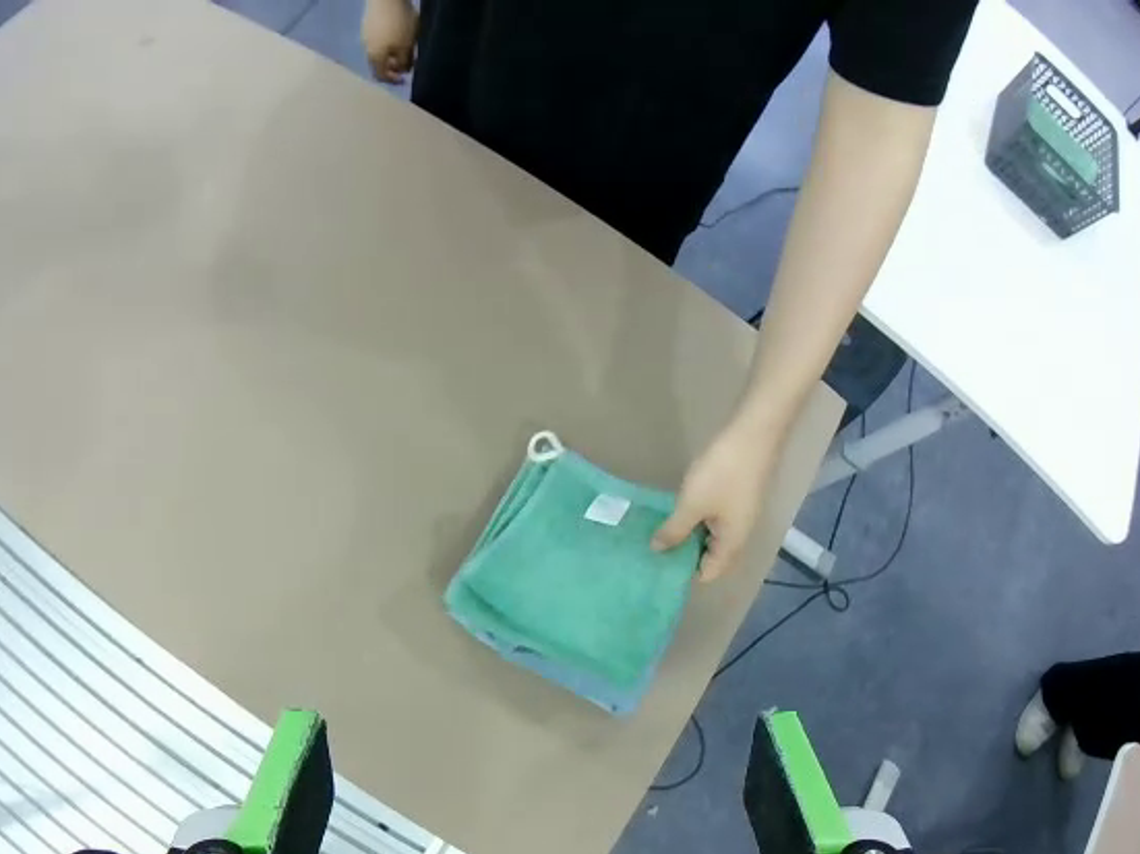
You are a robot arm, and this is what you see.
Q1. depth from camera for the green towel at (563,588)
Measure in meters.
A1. Maybe 0.601 m.

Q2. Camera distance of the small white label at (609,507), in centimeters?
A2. The small white label at (609,507) sits about 63.0 cm away.

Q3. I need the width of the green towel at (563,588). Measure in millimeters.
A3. I'd say 176 mm.

